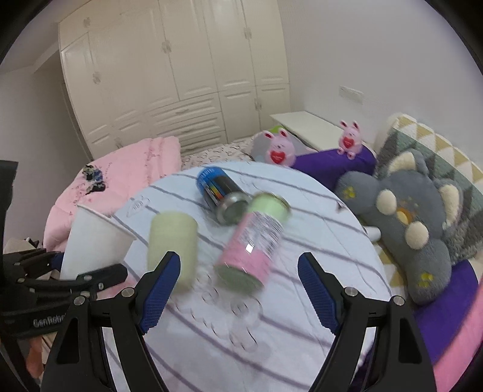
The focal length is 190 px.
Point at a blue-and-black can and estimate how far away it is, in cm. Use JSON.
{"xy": [225, 197], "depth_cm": 29.0}
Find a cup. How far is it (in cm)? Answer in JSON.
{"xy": [98, 244], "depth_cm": 11.7}
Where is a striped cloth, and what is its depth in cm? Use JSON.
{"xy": [215, 339], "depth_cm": 18.4}
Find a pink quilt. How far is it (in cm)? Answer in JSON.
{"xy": [129, 169], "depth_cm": 98.1}
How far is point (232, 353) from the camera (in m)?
0.168
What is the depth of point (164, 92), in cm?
148.0
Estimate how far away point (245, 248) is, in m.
0.207
